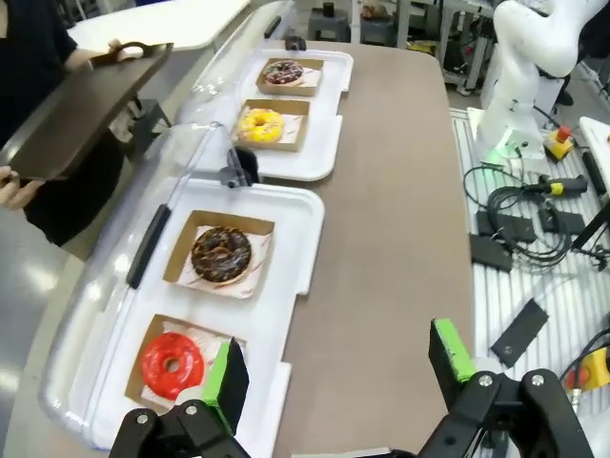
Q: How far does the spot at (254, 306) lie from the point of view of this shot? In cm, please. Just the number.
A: 47
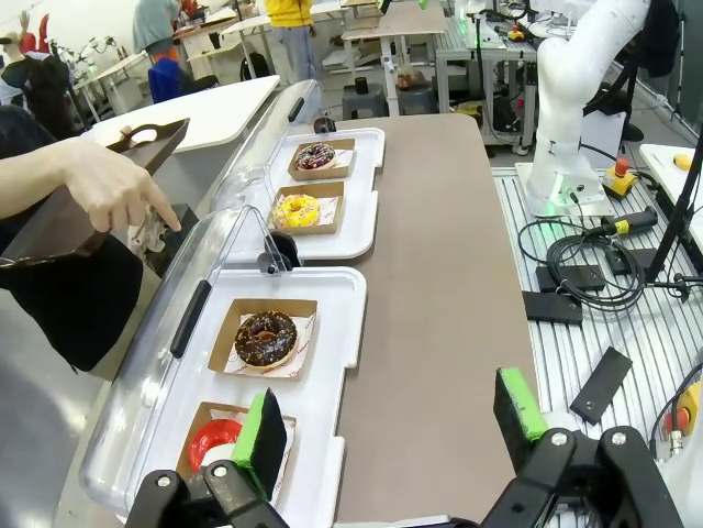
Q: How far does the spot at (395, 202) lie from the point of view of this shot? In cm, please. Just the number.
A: 81
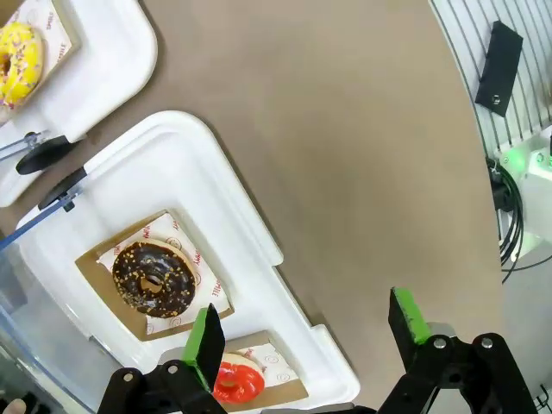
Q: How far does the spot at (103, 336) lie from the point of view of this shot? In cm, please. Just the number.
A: 30
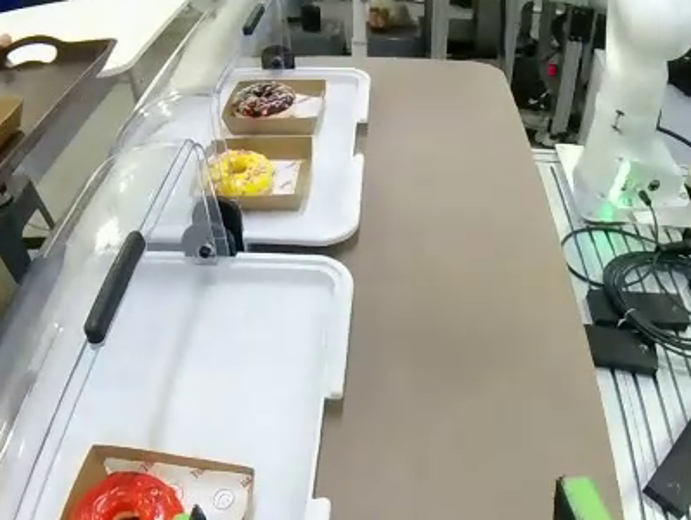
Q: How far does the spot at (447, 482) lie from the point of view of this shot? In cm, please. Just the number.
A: 51
